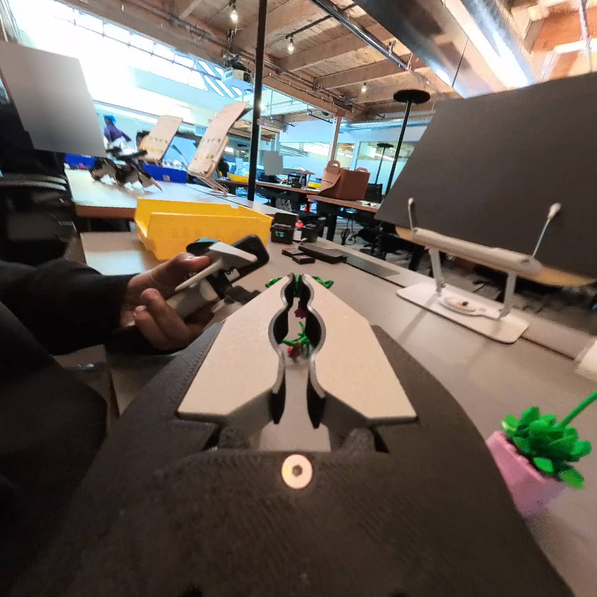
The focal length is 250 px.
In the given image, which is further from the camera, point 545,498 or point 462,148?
point 462,148

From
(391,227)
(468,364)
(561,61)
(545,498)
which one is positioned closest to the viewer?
(545,498)

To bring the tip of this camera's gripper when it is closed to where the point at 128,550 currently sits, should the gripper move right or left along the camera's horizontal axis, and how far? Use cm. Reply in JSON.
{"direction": "left", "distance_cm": 2.7}

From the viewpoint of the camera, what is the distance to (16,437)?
163 mm

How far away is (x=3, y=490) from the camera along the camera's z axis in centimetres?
13.8

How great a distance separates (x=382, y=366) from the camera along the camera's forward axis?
78 mm

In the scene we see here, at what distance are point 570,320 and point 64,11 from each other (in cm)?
830.3

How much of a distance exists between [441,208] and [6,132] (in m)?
2.296

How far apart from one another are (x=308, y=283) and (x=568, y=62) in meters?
6.984

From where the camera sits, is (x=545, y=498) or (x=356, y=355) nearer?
(x=356, y=355)

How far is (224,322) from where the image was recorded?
9.5 cm

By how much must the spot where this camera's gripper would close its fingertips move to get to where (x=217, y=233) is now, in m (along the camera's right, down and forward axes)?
(-0.188, -0.138, 0.432)

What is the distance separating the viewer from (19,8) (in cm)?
385.7

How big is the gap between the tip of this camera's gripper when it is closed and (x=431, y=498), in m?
0.121

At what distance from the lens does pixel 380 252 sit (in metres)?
2.064

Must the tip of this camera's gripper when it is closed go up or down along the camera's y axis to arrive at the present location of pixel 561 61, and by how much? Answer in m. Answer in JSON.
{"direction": "up", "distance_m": 3.851}

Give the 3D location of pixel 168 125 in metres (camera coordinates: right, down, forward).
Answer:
(-1.150, -1.523, 2.208)

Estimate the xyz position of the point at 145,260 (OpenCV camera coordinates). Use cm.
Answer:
(-32.7, -8.0, 53.4)

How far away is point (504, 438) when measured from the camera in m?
0.181

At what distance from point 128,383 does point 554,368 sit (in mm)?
570

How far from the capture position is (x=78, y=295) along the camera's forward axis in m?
0.265

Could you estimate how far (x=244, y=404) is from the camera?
0.066 metres

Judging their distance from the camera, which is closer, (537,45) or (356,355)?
(356,355)

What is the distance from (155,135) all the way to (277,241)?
2221mm

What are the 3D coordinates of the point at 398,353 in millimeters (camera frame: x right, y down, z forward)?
(33, 18, 83)

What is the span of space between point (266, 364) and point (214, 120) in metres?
1.825

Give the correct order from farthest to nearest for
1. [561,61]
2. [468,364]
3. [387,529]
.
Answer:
[561,61], [468,364], [387,529]
